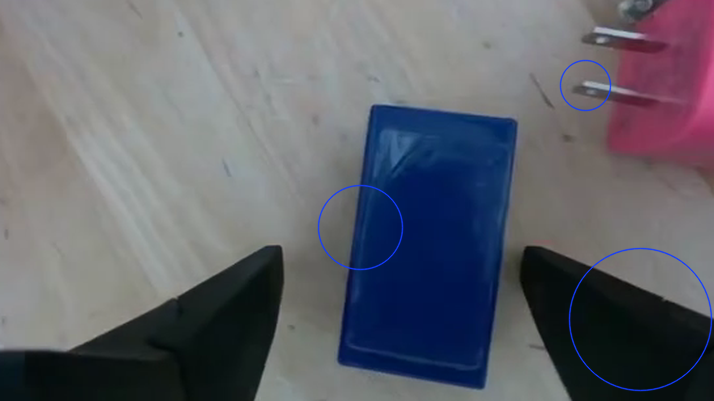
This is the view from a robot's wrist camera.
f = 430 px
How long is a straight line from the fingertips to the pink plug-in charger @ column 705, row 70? Around 73 millimetres, I'd say.
